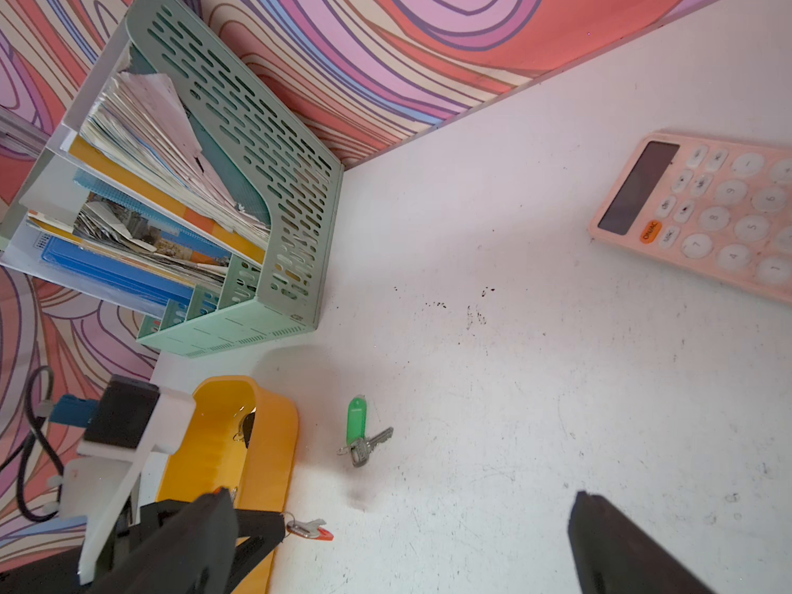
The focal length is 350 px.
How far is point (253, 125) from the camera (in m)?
0.429
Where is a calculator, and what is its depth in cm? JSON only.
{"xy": [778, 220], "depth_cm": 21.4}
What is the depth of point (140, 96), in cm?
32.3
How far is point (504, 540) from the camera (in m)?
0.252
